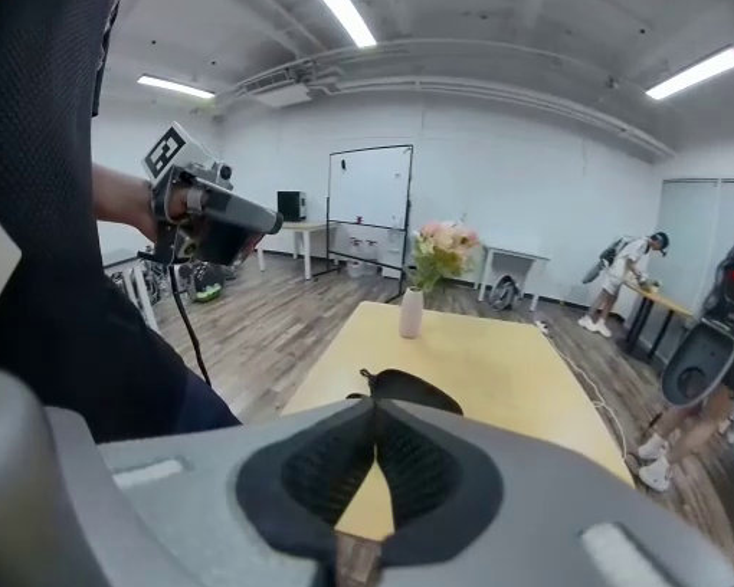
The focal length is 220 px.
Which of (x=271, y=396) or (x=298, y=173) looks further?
(x=298, y=173)

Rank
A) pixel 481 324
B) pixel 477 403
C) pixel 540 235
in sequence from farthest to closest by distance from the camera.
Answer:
1. pixel 540 235
2. pixel 481 324
3. pixel 477 403

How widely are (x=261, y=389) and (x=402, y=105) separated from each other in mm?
4006

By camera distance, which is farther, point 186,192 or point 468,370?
point 468,370

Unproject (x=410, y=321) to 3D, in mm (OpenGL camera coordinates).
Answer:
(112, -72, -544)

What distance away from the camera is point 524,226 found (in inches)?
104.52

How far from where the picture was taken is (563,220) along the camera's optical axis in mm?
2399

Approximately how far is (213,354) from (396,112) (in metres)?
3.900

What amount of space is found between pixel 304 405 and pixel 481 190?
133.97 inches

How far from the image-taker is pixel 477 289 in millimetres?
3165

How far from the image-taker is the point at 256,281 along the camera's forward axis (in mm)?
2965

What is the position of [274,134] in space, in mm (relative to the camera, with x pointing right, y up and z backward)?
(-1845, 3108, -3533)

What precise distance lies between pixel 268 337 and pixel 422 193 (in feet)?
9.260

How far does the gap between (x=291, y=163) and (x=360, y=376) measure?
4.332 m

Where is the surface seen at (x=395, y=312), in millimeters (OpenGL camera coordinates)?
(91, -63, -696)

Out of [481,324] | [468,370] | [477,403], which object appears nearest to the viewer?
[477,403]

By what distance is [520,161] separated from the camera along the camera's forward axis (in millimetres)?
2399

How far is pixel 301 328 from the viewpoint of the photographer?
6.370 ft

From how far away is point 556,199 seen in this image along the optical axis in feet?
7.714

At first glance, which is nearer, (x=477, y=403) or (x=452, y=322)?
(x=477, y=403)

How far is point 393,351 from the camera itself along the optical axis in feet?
1.681

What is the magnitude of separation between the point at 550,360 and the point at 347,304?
6.991ft

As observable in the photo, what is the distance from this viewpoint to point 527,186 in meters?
2.465
